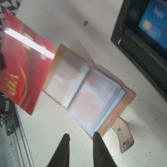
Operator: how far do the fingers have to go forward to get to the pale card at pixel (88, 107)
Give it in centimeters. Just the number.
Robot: 7.6
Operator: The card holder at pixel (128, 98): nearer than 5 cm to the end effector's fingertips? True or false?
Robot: False.
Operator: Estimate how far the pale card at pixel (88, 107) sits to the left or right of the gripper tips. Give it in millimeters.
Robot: right by 26
